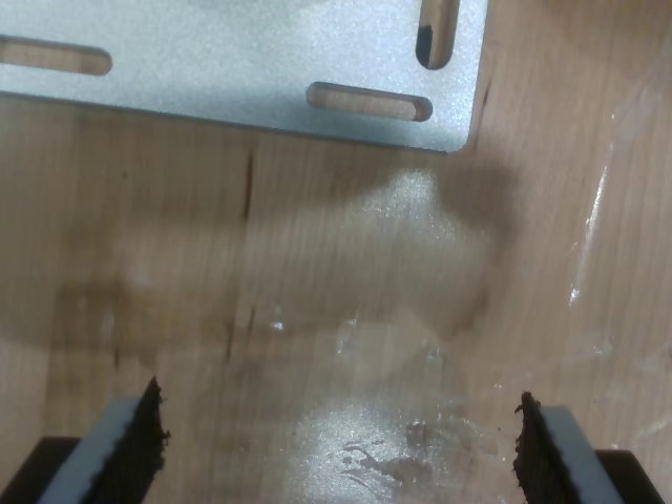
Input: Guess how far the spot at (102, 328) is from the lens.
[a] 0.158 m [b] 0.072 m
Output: a
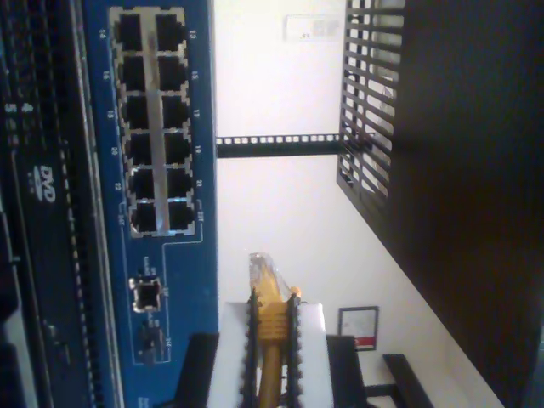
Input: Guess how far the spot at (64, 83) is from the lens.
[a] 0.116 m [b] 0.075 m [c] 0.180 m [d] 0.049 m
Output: c
